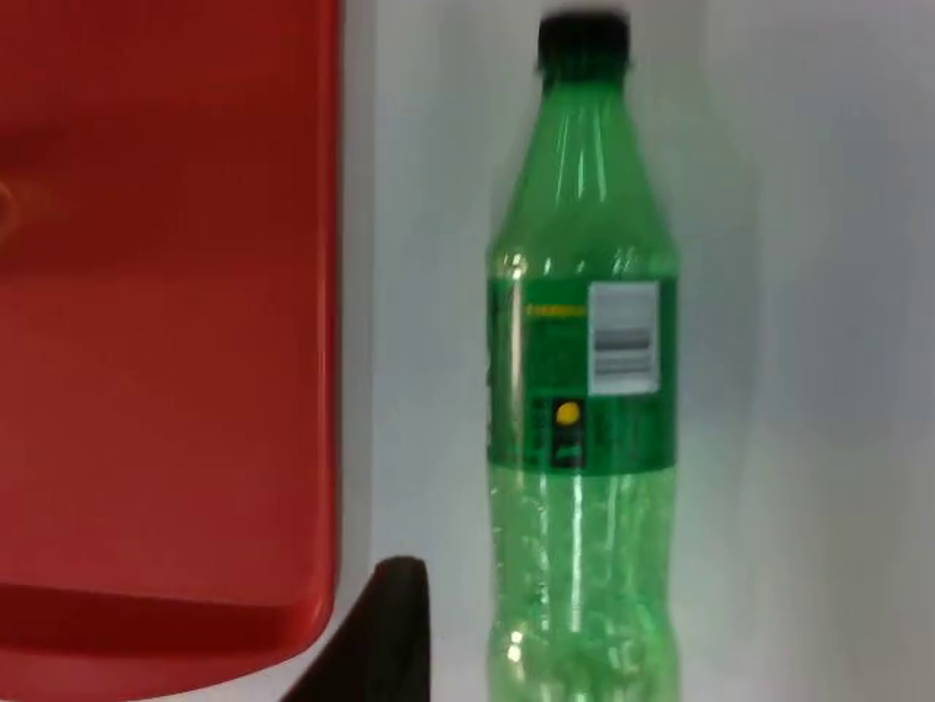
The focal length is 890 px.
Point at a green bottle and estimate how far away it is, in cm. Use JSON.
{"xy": [585, 397], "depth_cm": 27.1}
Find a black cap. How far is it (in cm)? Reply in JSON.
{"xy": [585, 38], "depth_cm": 29.3}
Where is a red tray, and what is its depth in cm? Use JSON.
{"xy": [162, 323], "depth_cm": 36.1}
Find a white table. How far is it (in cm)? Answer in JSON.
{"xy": [818, 293], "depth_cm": 31.1}
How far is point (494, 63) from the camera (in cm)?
33.3
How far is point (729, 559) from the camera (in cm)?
32.0
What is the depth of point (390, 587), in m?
0.105
